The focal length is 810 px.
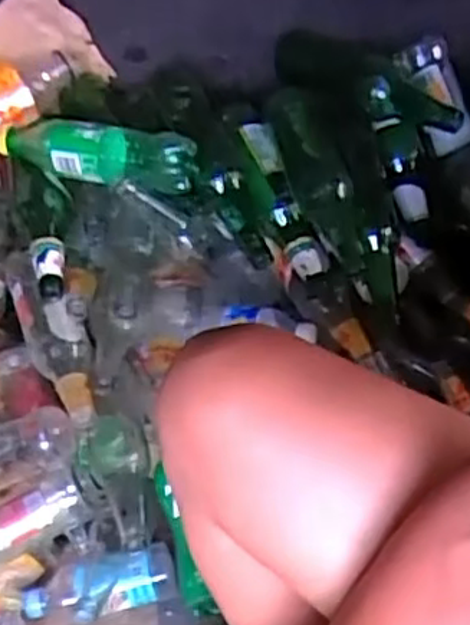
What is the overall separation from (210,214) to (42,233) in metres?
0.19

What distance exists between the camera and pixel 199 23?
1.06m

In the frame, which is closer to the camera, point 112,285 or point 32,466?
point 32,466

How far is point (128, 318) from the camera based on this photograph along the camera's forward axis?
3.057 feet

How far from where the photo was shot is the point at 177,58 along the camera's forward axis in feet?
3.59

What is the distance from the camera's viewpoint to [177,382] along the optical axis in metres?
0.50

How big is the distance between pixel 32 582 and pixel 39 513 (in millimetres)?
114

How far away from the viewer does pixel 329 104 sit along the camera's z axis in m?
0.99

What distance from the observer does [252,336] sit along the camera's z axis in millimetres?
498

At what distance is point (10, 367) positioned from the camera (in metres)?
0.99

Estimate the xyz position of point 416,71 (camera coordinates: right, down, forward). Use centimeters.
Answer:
(22.6, -29.5, 103.5)

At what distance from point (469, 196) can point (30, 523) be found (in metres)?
0.62

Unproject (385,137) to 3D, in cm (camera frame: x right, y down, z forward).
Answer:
(18.4, -21.0, 100.7)

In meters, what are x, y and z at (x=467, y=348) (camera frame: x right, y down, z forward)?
(0.279, 0.043, 0.955)

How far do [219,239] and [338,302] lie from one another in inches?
6.89

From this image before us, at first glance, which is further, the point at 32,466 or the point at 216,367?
the point at 32,466

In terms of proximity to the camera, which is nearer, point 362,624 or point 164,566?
point 362,624

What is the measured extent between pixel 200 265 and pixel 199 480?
1.736ft

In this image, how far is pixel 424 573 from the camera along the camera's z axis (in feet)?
1.28

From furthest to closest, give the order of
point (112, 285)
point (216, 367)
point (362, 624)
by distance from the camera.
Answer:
point (112, 285) → point (216, 367) → point (362, 624)

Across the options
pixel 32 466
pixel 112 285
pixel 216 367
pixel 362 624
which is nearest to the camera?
pixel 362 624

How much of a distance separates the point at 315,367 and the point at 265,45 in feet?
2.36

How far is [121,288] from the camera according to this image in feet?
3.30
